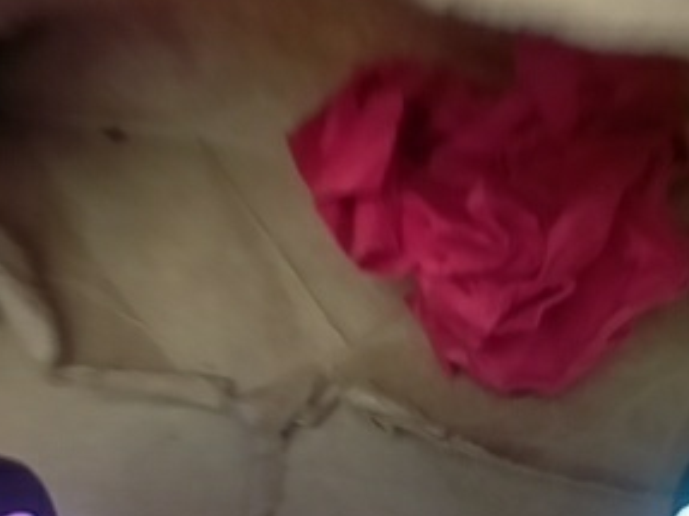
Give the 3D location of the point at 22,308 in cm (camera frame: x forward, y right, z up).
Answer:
(12.1, -5.0, -0.8)

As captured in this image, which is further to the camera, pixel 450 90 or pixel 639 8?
pixel 450 90

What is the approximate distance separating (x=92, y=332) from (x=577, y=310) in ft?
0.260

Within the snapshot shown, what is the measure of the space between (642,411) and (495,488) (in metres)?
0.029

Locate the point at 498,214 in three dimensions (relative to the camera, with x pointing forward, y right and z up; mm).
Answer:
(115, 22, 6)

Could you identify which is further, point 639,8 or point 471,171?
point 471,171

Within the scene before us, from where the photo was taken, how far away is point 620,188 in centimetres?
11.4

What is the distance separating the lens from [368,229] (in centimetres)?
11.1

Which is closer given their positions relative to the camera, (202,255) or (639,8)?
(639,8)

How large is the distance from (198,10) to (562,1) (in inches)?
3.79

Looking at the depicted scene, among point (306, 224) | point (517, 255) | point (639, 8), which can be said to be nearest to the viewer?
point (639, 8)

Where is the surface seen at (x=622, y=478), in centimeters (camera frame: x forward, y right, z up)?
(13.7, 4.8, -3.8)

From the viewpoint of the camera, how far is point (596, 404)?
13.7 centimetres

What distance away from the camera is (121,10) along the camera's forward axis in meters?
0.133

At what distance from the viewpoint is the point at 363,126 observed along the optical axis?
4.33 inches

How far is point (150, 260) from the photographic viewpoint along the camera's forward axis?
0.143 m

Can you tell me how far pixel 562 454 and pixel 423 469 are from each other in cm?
2.4

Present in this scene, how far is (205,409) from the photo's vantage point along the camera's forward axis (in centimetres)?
13.8

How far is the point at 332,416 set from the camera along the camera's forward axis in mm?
139

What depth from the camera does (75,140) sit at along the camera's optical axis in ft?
0.489

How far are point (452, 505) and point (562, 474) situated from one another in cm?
2.0

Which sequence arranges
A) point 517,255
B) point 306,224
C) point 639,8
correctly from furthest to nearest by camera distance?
point 306,224, point 517,255, point 639,8

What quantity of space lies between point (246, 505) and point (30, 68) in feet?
0.285
